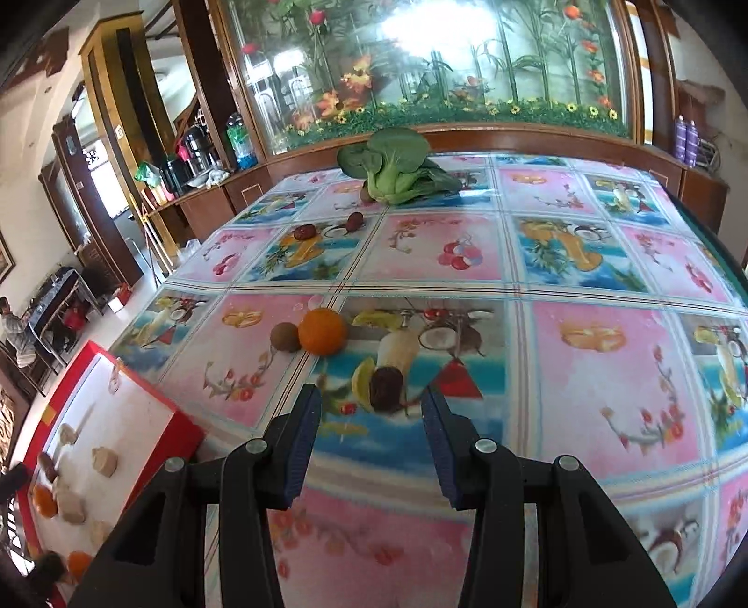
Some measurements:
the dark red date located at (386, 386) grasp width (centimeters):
2
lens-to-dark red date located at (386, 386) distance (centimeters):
15
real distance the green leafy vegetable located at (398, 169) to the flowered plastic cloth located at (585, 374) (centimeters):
30
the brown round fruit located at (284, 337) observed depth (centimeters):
19
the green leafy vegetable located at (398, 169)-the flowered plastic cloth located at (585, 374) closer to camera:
flowered plastic cloth
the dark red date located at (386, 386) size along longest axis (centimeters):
3
